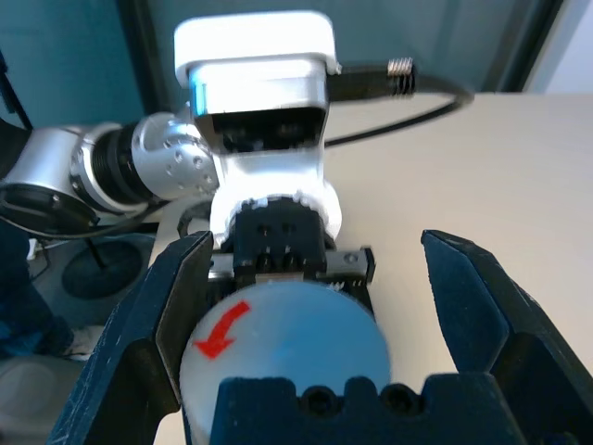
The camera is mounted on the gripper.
Between the point at [537, 416] and the cap at pixel [286, 345], the nearer to the camera turns out to be the point at [537, 416].
Between the point at [96, 378] and the point at [404, 233], the nearer to the camera turns out to be the point at [96, 378].
Between the point at [346, 354] and the point at [258, 169], the nearer to the camera turns out to be the point at [346, 354].
As far as I can tell, the point at [138, 389] is 7.5 cm from the camera.
The range from the camera to the point at [132, 425] is 7.2 cm.
The distance of the point at [346, 354] from the cap at pixel [286, 345] is about 1.6 cm.
